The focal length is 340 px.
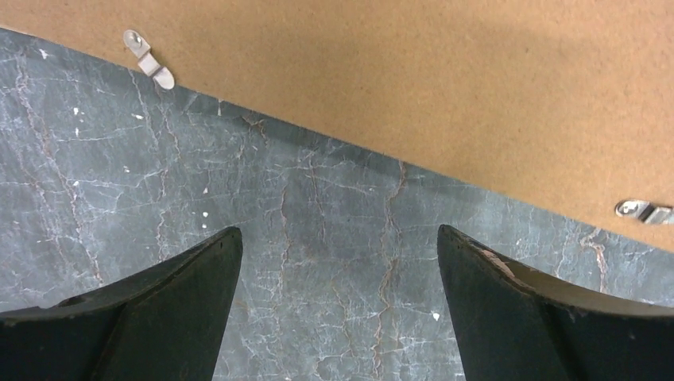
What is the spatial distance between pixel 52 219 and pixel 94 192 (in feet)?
0.124

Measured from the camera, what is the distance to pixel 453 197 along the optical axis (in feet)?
0.505

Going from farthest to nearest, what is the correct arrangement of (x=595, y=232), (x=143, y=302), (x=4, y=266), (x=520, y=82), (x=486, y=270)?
1. (x=4, y=266)
2. (x=595, y=232)
3. (x=520, y=82)
4. (x=486, y=270)
5. (x=143, y=302)

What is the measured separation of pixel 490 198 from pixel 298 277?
0.342ft

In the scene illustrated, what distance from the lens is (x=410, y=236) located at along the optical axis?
165 millimetres

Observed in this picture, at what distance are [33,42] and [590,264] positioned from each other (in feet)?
0.895

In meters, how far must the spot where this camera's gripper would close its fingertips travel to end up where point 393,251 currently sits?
0.036

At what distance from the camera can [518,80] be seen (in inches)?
4.71

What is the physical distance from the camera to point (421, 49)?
120 millimetres

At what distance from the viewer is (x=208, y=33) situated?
0.126 meters

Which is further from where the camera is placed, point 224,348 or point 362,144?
point 224,348

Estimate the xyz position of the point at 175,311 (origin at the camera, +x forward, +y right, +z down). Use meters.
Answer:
(0.089, -0.044, 0.031)

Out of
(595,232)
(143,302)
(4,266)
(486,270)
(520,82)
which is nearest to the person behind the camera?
(143,302)

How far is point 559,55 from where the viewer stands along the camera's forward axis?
4.51 inches

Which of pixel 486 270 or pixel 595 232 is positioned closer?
pixel 486 270

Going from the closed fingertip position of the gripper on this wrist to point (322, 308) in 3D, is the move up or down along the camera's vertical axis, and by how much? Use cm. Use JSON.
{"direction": "down", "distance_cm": 4.6}

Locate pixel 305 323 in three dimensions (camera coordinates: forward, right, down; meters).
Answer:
(0.197, -0.021, 0.076)

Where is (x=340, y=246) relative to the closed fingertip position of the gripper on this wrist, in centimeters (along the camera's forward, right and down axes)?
(2.4, 0.1, 0.9)

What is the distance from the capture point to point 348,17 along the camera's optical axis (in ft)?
0.391

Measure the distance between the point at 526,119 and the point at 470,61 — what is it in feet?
0.099

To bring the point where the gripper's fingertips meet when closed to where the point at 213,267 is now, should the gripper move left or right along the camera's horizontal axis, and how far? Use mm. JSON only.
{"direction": "left", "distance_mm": 41}

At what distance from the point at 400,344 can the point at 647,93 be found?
160mm

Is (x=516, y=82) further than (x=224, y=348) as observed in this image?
No

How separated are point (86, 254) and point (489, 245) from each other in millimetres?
223

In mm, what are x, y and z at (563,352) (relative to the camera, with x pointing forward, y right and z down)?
(65, 42, 31)

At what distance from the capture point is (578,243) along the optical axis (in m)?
0.155

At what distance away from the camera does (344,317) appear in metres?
0.191
